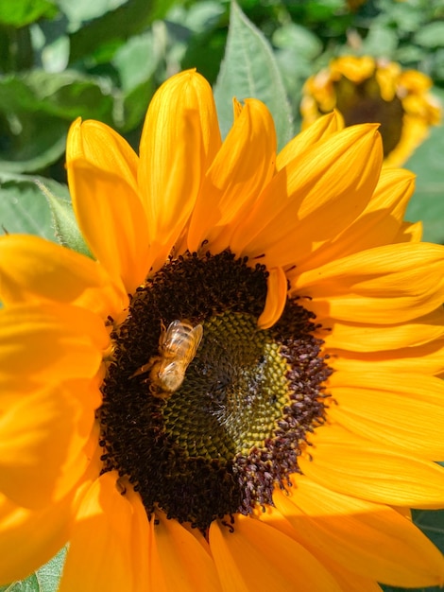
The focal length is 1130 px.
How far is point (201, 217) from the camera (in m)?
0.195
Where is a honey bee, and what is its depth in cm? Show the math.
Position in the image: (172, 357)
Edge pixels: (153, 394), (189, 322)
Span in pixels = √((189 − 153)² + (394 − 322)²) = 80 px
Physical span ≈ 1.5 cm
Depth = focal length × physical span / span in pixels = 1130 × 1.5 / 80 = 21.2 cm
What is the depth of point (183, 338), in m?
0.202
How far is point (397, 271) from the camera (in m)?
0.203
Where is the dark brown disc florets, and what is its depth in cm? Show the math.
Position in the image: (214, 392)
Edge pixels: (192, 523), (233, 256)
Span in pixels = √((233 − 192)² + (523 − 256)²) = 270 px
Physical span ≈ 5.3 cm
Depth = focal length × physical span / span in pixels = 1130 × 5.3 / 270 = 22.2 cm
